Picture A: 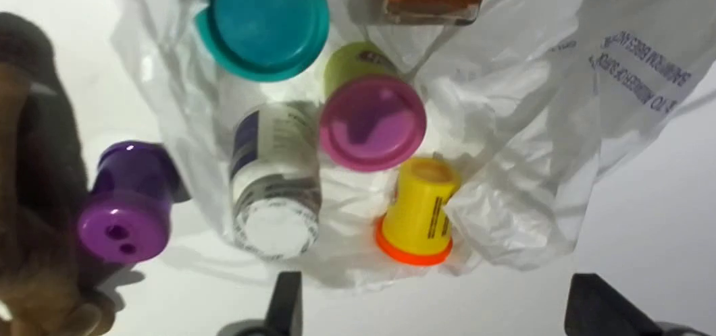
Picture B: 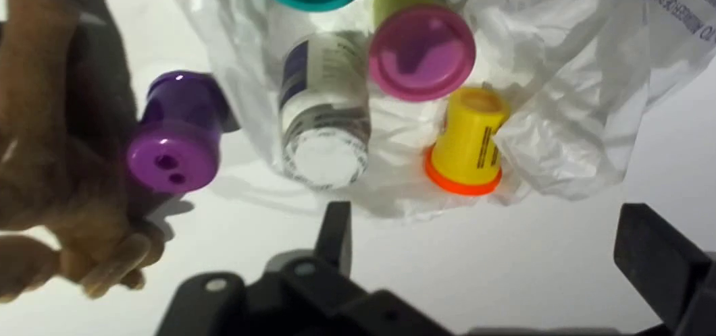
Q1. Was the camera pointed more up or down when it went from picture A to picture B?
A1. down

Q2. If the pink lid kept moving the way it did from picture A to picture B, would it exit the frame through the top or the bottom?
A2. the top

